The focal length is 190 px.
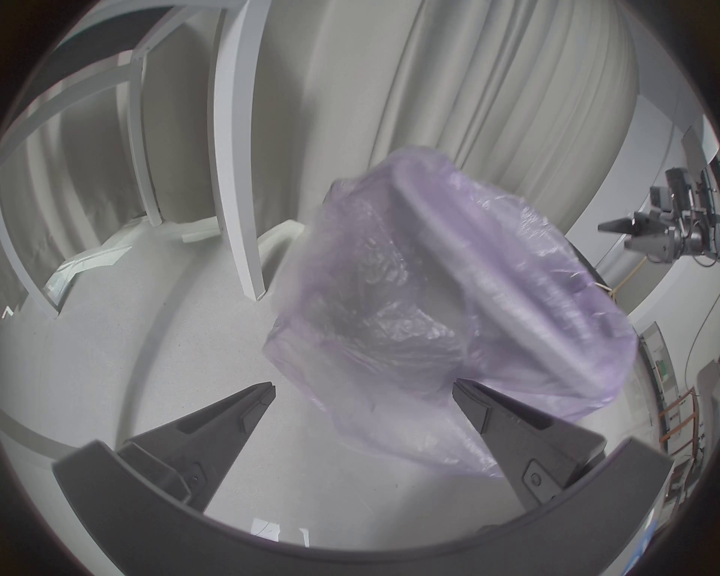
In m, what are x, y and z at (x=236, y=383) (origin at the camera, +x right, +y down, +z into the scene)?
(-0.156, 0.121, 0.207)

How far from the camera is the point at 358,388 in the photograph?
0.237 m

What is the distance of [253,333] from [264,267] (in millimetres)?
137

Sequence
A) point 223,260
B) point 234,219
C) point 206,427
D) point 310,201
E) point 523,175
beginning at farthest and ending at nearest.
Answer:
point 523,175 → point 310,201 → point 223,260 → point 234,219 → point 206,427

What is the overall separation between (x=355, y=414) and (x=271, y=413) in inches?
4.11

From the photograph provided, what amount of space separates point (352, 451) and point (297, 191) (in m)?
0.449

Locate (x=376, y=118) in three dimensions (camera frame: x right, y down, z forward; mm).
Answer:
(28, -275, 251)

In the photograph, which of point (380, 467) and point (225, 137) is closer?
point (225, 137)

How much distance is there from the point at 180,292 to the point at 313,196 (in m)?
0.307

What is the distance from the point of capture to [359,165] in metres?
0.312

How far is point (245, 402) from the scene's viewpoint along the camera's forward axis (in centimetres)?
6.8

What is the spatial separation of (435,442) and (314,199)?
0.470 m

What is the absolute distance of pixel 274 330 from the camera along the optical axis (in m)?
0.268

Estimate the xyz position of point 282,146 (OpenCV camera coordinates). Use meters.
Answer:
(-0.134, -0.250, 0.282)

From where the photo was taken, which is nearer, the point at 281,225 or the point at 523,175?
the point at 281,225

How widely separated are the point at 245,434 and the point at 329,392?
7.23 inches

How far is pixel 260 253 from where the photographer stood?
0.363 m

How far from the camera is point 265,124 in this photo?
221 mm

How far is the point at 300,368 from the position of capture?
242 mm

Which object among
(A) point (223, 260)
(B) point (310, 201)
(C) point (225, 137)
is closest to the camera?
(C) point (225, 137)

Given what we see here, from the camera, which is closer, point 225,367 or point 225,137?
point 225,137

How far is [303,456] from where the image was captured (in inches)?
6.91

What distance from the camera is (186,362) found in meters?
0.199
